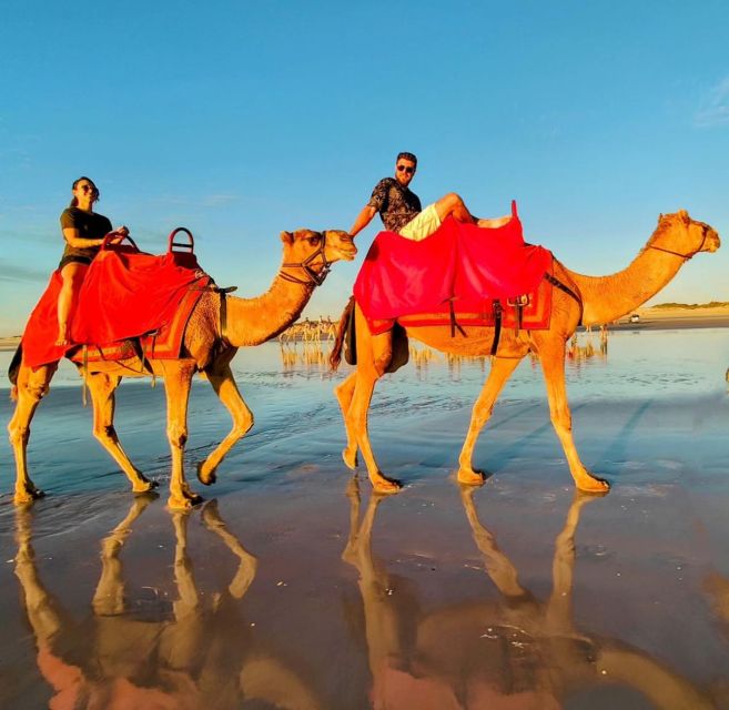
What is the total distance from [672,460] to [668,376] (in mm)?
9851

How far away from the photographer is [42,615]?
323 centimetres

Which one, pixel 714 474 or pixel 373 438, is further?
pixel 373 438

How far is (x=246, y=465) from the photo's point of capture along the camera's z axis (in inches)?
271

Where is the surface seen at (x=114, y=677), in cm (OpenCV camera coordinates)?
(-108, 139, 257)

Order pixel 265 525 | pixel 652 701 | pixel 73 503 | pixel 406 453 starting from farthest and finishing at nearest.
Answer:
1. pixel 406 453
2. pixel 73 503
3. pixel 265 525
4. pixel 652 701

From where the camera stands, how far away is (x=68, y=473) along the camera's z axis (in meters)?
6.95

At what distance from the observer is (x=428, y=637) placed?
2.80 m

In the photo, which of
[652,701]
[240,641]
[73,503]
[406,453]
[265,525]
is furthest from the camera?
[406,453]

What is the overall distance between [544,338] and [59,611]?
14.7 ft

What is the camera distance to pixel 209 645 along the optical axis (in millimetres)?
2809

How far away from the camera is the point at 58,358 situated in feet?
20.1

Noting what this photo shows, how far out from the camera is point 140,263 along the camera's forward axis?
584 centimetres

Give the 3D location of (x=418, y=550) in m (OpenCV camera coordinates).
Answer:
(0.36, 1.31, 3.97)

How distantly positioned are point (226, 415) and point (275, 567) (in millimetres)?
8140

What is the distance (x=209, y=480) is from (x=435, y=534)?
259 cm

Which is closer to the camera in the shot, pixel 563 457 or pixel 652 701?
pixel 652 701

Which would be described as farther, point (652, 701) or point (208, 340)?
point (208, 340)

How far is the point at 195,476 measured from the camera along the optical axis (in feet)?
21.6

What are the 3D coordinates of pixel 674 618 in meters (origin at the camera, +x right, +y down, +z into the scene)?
(1.49, 1.27, 2.86)

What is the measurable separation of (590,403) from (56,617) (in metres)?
9.87

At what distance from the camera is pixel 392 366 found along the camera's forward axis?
21.7 ft

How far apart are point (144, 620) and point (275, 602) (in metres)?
0.68
